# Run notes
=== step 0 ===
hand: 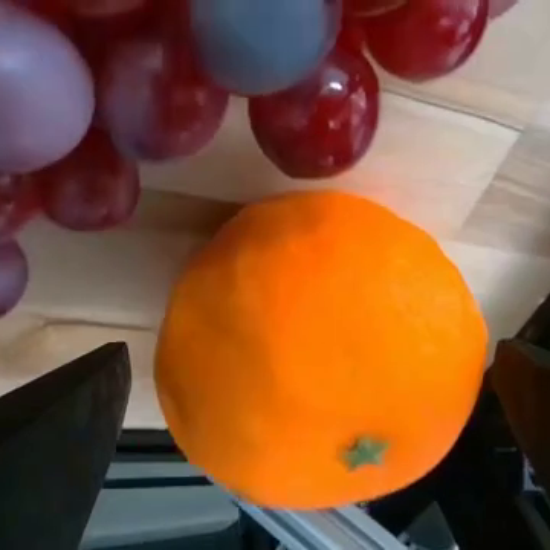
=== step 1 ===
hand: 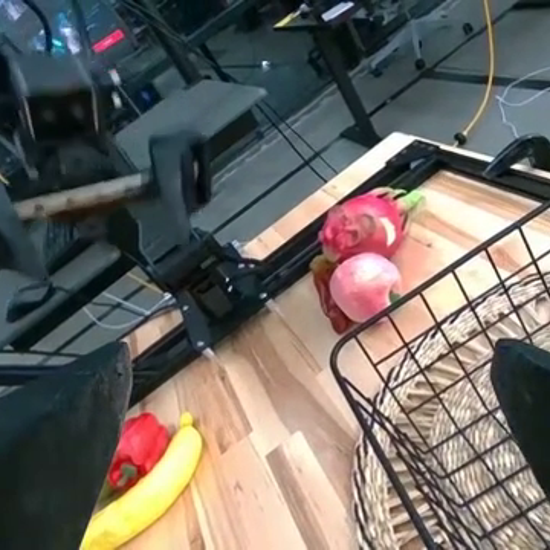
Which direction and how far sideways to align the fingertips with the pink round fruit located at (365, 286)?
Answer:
Right: 3.4 in.
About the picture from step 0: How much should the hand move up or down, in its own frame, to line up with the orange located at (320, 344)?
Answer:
Up: 0.4 in.
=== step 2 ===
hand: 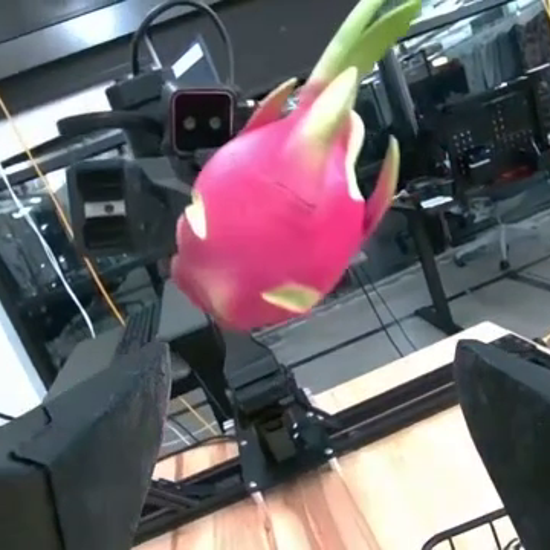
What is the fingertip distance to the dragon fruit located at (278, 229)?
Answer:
4.8 in.
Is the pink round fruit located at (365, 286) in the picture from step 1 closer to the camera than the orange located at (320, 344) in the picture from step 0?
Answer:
No.
